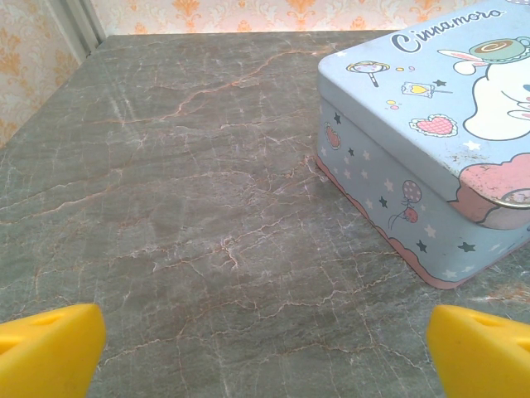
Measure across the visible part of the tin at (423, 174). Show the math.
Actual span ≈ 15.5 cm
Endpoints: (423, 23), (423, 279)
Span in pixels = 279 - 23 = 256 px
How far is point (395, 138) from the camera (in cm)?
14.6
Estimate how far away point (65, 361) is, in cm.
7.8
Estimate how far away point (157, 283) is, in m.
0.188
